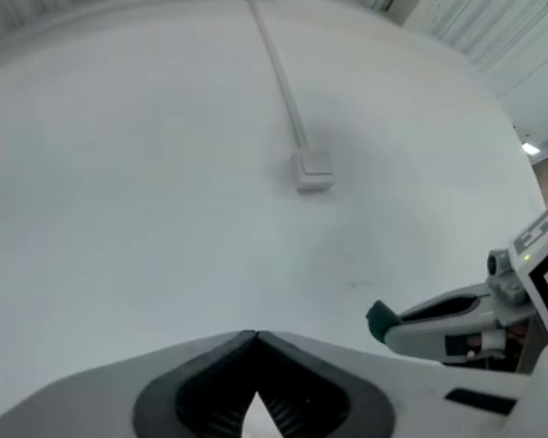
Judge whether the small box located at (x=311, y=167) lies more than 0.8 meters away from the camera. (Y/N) N
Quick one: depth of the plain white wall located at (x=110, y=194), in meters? Approximately 0.365 meters
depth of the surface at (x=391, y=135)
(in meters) Approximately 0.592 meters
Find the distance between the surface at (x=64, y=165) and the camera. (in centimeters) Approximately 35.3 centimeters
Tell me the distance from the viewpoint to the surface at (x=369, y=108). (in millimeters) Approximately 605 millimeters
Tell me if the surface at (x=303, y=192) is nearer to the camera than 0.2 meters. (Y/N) N
